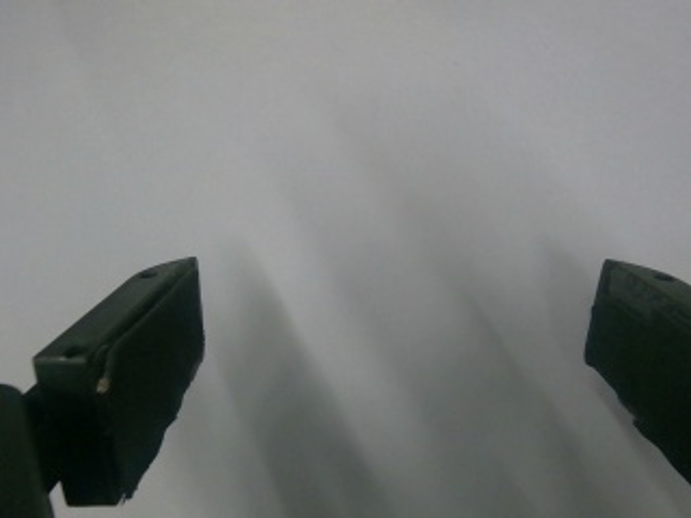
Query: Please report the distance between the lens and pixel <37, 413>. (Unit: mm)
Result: Pixel <37, 413> sits about 63 mm away.
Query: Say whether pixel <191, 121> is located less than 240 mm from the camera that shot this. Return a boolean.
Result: true
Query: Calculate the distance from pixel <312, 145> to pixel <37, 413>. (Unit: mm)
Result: About 108 mm.
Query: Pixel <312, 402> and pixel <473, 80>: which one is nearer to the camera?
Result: Looks like pixel <312, 402>.
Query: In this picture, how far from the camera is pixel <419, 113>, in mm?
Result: I'd estimate 152 mm.
